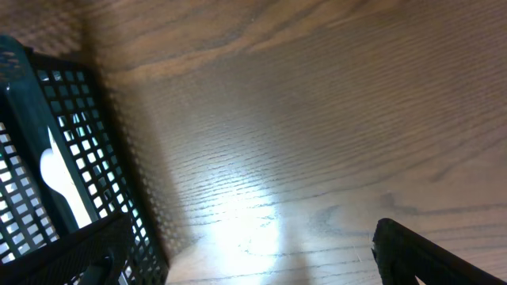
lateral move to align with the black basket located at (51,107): 0.149 m left
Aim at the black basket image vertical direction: Up
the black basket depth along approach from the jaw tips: 0.110 m
